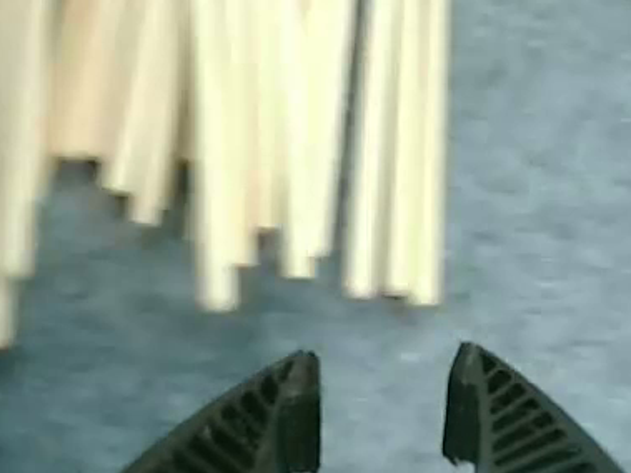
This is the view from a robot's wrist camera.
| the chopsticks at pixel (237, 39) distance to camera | 5.8 in |
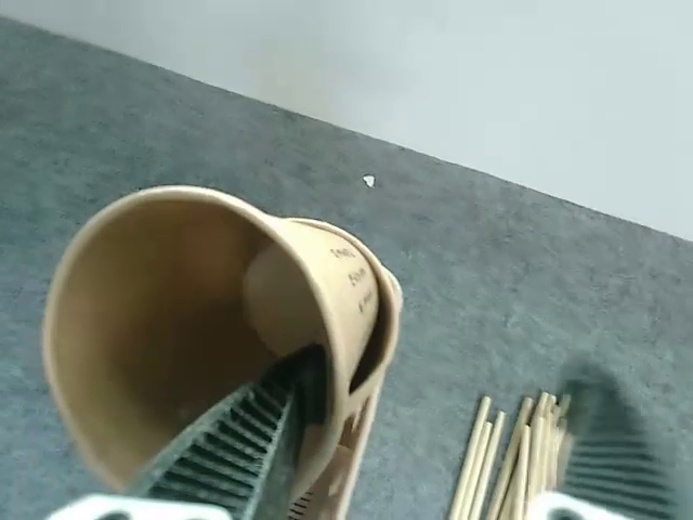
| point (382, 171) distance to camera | 17.0 in |
